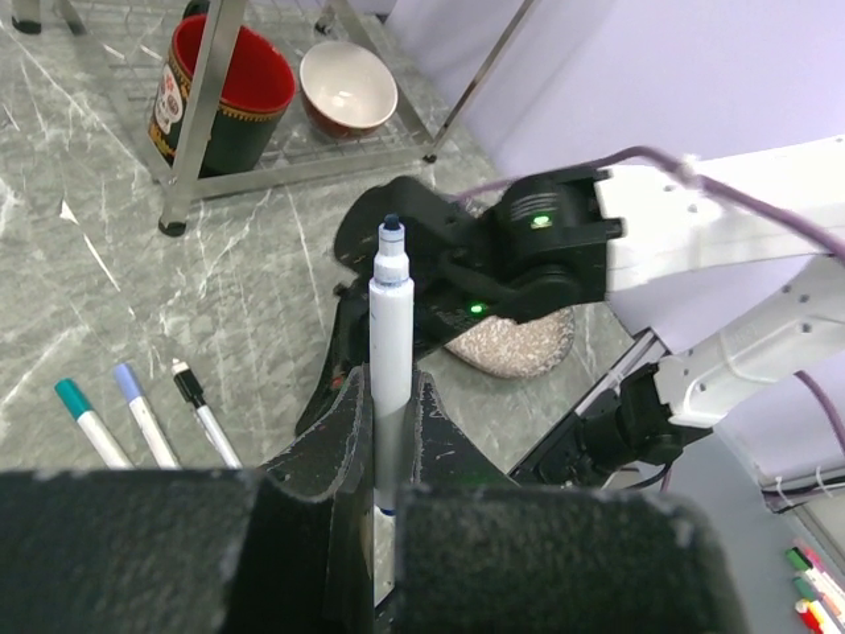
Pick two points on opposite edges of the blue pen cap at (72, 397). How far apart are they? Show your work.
Physical size ≈ 2.8 cm
Opposite edges: (62, 381), (83, 413)
Size in the image = √((83 - 62)² + (413 - 381)²) = 38 px
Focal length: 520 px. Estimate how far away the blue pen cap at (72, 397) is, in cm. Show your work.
Distance from the camera = focal length · physical size / size in the image = 520 · 2.8 / 38 = 38.3 cm
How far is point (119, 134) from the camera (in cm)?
50.6
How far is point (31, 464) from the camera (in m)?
0.342
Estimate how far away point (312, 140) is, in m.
0.636
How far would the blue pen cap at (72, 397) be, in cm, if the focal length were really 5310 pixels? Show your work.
Distance from the camera = focal length · physical size / size in the image = 5310 · 2.8 / 38 = 391.3 cm
